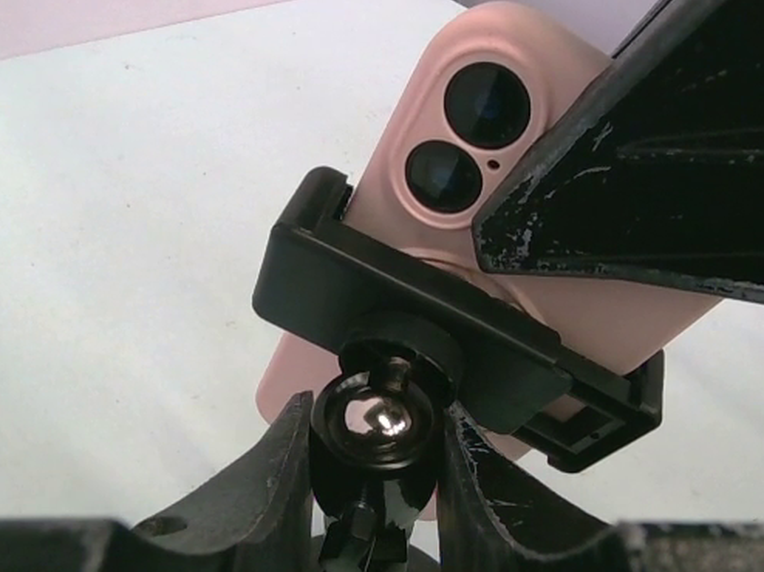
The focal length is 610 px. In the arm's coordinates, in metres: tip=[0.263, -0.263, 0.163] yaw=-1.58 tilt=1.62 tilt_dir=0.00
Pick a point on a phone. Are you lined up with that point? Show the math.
Phone: at (500, 74)
Spot straight below the gripper: (379, 394)
Offset right in the image ≈ 0.013 m
Offset up in the image ≈ 0.022 m
Image right, in the arm's axes = (cos(yaw), sin(yaw)) = (cos(-1.58), sin(-1.58)) = (-0.009, -1.000)
Image up, in the arm's axes = (-sin(yaw), cos(yaw)) = (1.000, -0.009)
Move = offset right * image right + offset up * image up = 0.013 * (-0.009, -1.000) + 0.022 * (1.000, -0.009) = (0.022, -0.013) m
New position = tip + move = (0.263, -0.263) + (0.022, -0.013) = (0.285, -0.276) m
Distance to move = sqrt(0.022^2 + (-0.013)^2) = 0.026 m
Lined up (within 0.02 m)? 0.026 >= 0.02, so no
